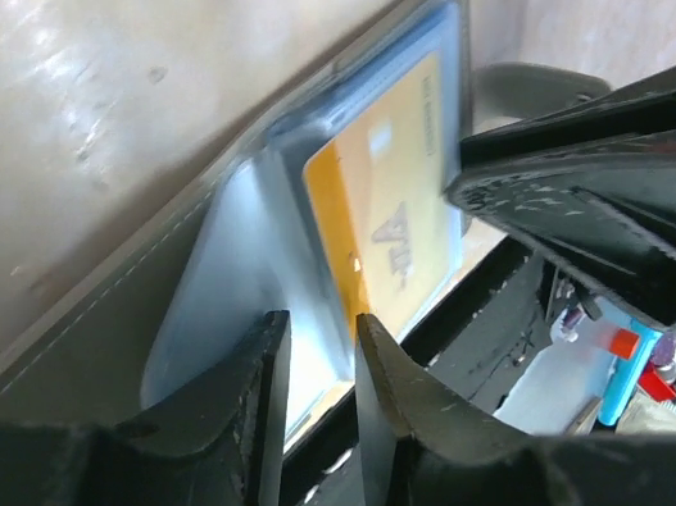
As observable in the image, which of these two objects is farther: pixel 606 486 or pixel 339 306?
pixel 339 306

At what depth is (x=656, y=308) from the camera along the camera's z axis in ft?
0.56

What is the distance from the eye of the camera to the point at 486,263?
11.57 inches

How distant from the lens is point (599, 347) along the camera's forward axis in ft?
2.14

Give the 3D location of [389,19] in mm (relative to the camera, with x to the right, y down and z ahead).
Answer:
(13, -60, 143)

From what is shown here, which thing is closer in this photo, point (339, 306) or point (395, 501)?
point (395, 501)

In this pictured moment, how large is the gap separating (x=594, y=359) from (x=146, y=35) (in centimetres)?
66.0

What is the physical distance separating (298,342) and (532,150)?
0.302 ft

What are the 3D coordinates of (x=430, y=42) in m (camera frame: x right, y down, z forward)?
(0.023, -0.053, 0.141)

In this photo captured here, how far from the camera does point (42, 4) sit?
8.0cm

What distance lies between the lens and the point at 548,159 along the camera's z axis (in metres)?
0.16

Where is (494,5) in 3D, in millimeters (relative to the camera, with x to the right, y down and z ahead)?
(51, -81, 183)

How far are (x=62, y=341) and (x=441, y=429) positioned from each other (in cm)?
7.3

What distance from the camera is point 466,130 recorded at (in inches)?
7.30

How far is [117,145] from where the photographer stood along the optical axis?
0.10 m

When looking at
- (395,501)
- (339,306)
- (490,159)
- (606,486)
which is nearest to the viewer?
(606,486)

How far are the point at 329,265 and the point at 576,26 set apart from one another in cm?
18.1

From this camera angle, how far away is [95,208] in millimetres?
99

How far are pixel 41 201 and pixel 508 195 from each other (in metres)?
0.12

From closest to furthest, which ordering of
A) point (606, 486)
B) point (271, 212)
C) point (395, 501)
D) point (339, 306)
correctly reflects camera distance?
point (606, 486) → point (395, 501) → point (271, 212) → point (339, 306)

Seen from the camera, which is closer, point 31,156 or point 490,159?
point 31,156

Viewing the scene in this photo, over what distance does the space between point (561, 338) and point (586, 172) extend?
1.111ft

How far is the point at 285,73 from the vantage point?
0.12 metres
